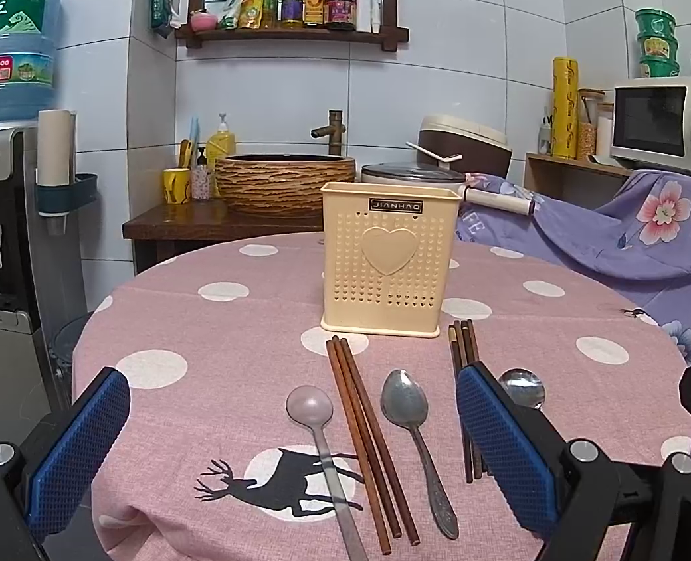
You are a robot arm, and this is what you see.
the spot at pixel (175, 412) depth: 11.4 inches
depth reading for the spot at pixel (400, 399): 12.3 inches
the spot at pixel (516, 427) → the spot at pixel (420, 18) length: 58.5 inches
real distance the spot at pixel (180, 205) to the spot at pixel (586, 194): 54.6 inches
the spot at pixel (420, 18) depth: 47.4 inches
